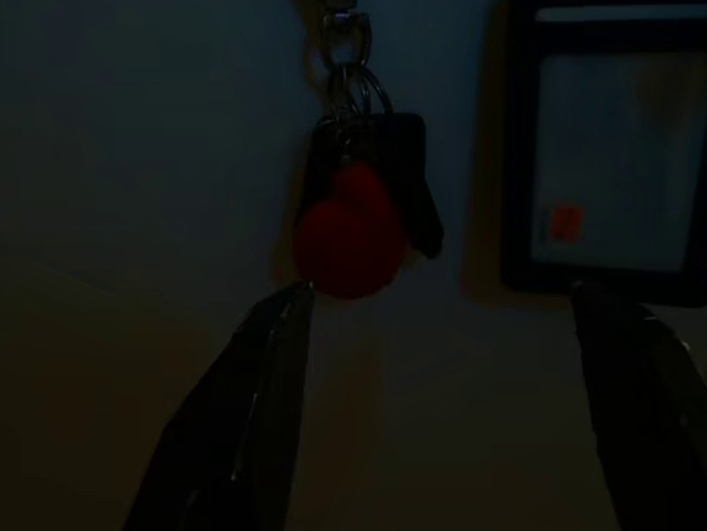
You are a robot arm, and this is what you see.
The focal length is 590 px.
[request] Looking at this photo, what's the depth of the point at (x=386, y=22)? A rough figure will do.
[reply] Around 152 mm.
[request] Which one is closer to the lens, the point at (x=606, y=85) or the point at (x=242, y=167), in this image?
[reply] Pretty sure it's the point at (x=606, y=85).
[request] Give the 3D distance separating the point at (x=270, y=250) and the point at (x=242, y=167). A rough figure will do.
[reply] Around 27 mm, point to point.
